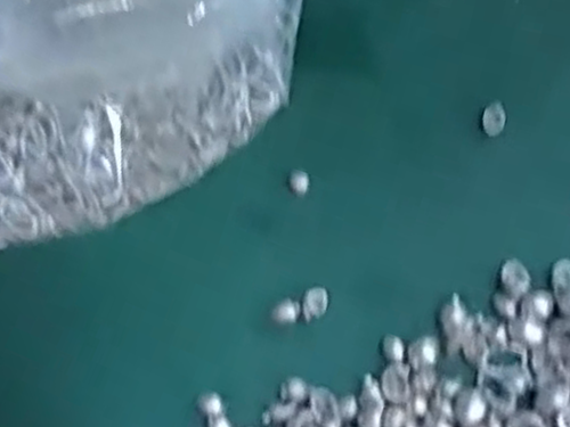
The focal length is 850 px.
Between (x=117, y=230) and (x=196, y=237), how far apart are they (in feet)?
0.09

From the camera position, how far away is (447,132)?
336mm

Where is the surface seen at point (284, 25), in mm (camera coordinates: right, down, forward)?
(-1, -74, 331)

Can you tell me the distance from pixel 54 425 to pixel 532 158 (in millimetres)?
201

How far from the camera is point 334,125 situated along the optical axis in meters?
0.33

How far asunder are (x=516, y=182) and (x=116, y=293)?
155mm

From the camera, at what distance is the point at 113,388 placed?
11.49 inches

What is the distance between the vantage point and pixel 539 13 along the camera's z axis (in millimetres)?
359

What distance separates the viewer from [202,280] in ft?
1.00

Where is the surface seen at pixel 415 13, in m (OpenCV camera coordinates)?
(0.053, -0.083, 0.354)

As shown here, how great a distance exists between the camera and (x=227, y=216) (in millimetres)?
311

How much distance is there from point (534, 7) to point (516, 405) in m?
0.17

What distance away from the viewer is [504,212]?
0.32 m

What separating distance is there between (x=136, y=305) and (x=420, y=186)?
0.12m

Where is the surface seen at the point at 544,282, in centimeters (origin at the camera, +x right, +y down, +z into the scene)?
(8.9, 2.4, 31.1)

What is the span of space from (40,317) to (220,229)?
2.81 inches

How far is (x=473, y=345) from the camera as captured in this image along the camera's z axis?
0.984ft

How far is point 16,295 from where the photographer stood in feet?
0.98
